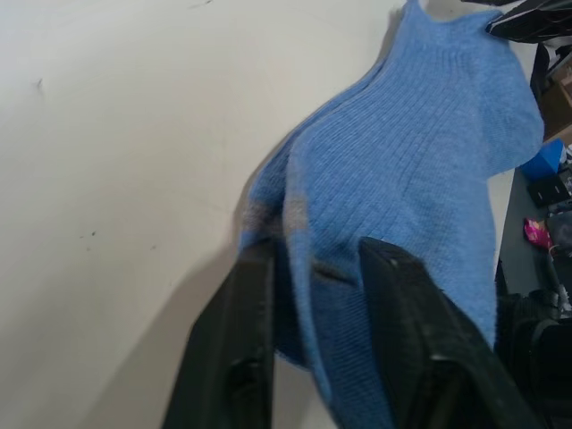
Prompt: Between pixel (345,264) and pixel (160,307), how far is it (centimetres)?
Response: 5

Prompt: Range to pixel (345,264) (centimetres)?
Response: 10

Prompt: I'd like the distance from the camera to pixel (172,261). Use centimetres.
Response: 9

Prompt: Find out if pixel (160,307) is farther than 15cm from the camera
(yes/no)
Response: No.

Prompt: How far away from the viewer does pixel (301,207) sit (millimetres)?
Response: 96

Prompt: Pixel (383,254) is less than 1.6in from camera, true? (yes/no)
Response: No.

